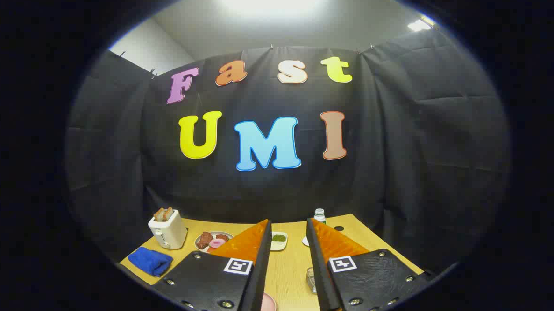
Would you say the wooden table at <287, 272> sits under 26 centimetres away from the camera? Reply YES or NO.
NO
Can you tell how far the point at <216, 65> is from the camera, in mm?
869 millimetres
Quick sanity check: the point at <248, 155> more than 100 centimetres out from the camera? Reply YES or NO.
NO
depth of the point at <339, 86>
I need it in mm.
849 millimetres
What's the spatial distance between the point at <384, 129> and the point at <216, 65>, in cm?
127.0 centimetres
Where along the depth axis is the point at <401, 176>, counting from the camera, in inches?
26.2 inches
